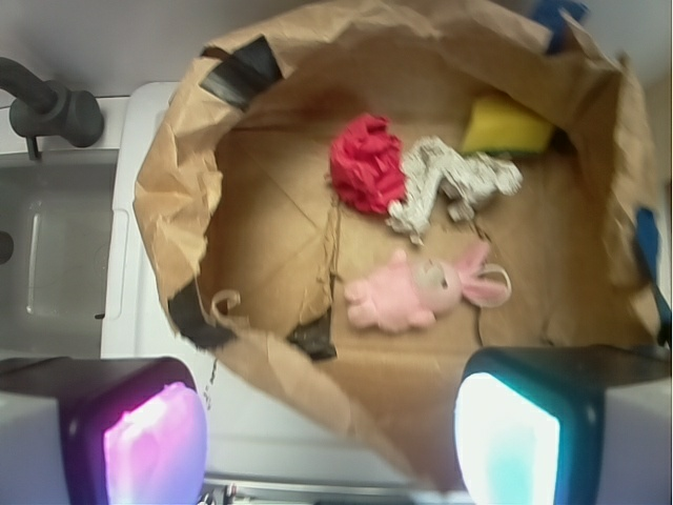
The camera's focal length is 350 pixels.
Checking point x=260, y=480 against point x=621, y=326, the one with less depth is point x=621, y=326.
Of point x=287, y=84 and point x=350, y=44, the camera is closer to point x=350, y=44.
From where the picture was taken, point x=342, y=259 is about 246 mm away.
